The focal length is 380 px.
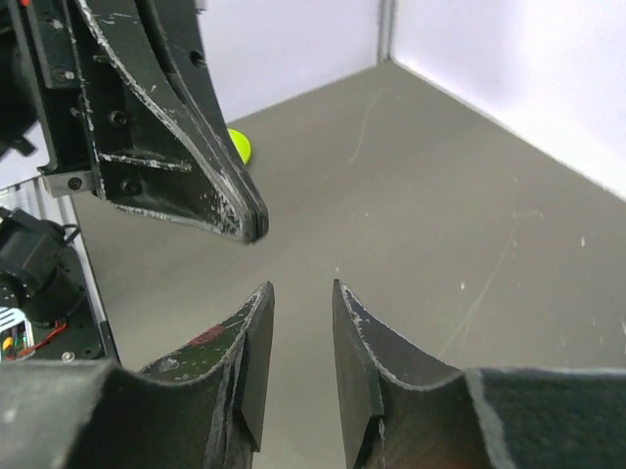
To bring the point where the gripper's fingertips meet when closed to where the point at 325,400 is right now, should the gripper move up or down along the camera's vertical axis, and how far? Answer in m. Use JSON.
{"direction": "down", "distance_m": 0.153}

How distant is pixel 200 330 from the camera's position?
467 millimetres

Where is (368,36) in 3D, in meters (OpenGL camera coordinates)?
(0.123, 0.447, -0.844)

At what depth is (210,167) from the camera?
14.0 centimetres

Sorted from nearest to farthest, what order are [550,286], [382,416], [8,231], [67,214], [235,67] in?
[382,416] → [8,231] → [550,286] → [67,214] → [235,67]

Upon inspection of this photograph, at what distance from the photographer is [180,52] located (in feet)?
0.504

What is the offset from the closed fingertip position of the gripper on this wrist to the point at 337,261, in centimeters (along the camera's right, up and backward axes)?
(3.8, -1.2, -37.1)

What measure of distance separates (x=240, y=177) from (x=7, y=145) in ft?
0.583

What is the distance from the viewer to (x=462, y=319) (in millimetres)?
456

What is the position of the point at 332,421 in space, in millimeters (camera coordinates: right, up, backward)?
(20, -190, -393)

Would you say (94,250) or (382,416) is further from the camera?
(94,250)

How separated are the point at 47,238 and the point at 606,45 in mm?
747

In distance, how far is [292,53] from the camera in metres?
0.770

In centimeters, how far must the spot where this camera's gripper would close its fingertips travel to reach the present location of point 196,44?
11.2

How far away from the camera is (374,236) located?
54.3cm

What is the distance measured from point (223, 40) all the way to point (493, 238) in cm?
56.3

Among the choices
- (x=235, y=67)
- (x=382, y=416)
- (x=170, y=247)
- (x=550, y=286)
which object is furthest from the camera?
(x=235, y=67)

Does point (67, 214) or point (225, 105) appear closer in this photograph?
point (67, 214)

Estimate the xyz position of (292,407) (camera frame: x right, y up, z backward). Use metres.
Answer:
(-0.021, -0.180, -0.403)

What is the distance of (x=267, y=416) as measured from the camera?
1.310ft

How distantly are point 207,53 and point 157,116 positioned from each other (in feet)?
2.036

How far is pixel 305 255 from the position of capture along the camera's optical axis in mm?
530

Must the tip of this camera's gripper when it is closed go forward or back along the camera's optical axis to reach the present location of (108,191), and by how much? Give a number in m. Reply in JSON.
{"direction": "forward", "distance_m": 0.019}

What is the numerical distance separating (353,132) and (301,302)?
1.185 ft

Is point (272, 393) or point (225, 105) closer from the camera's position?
point (272, 393)

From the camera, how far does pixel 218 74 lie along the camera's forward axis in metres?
0.714

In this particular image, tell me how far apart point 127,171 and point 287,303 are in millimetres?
338
